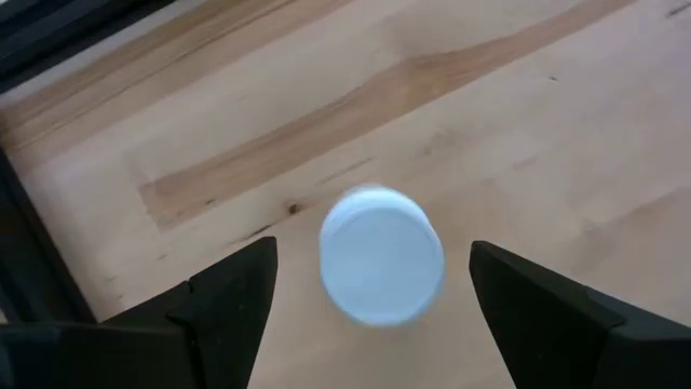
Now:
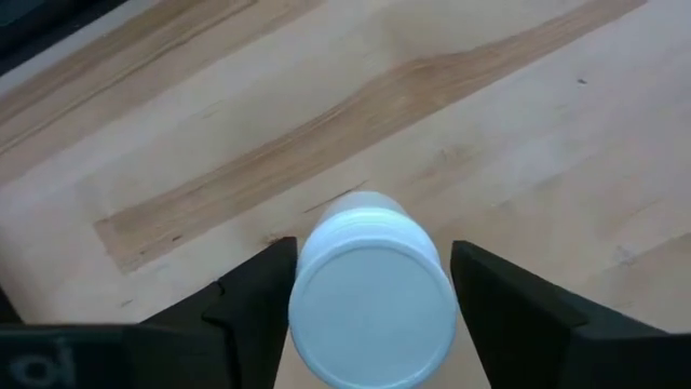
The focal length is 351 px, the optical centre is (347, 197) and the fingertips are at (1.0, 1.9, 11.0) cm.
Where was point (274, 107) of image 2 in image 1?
[297, 92]
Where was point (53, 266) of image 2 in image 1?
[100, 225]
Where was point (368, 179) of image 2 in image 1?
[375, 156]
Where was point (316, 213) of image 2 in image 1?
[331, 182]
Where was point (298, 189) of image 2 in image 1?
[316, 162]
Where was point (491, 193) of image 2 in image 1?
[476, 171]
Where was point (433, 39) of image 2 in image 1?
[432, 40]
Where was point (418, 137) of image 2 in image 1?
[417, 121]
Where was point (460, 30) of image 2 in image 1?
[455, 33]
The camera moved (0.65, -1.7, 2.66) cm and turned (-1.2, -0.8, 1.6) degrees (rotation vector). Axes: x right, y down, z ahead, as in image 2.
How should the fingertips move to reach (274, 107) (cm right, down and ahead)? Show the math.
Same point in image 1: (297, 92)
Lens distortion: small
Without the rotation = (297, 92) rotated by (1.2, 0.8, -1.6) degrees = (299, 86)
Shift in x = 299 − 274 = 25 px
Pixels from centre = 299 − 347 = -48 px
Depth = (focal length × move right − pixels from centre × move ahead) / shift = (351 × 0.65 − (-48) × 2.66) / 25 = (228.15 − (-127.68)) / 25 = 355.83 / 25 = 14.2 cm
Right of the camera = (x − centre x) × depth / focal length = (274 − 347) × 14.2 / 351 = -3.0 cm
Down from the camera = (y − centre y) × depth / focal length = (107 − 197) × 14.2 / 351 = -3.6 cm
From the fingertips = (right, down, depth) − fingertips = (-3.0, -3.6, 14.2) − (1.0, 1.9, 11.0) = (-4.0, -5.5, 3.2) cm
Between the fingers? no
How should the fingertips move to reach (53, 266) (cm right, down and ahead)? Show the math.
Same point in image 1: (100, 225)
Lens distortion: small
Without the rotation = (100, 225) rotated by (1.2, 0.8, -1.6) degrees = (108, 224)
Shift in x = 108 − 53 = 55 px
Pixels from centre = 108 − 347 = -239 px
Depth = (focal length × move right − pixels from centre × move ahead) / shift = (351 × 0.65 − (-239) × 2.66) / 55 = (228.15 − (-635.74)) / 55 = 863.89 / 55 = 15.7 cm
Right of the camera ≈ -13.4 cm
Down from the camera ≈ 3.1 cm
From the fingertips = (right, down, depth) − fingertips = (-13.4, 3.1, 15.7) − (1.0, 1.9, 11.0) = (-14.4, 1.2, 4.7) cm
Between the fingers? no
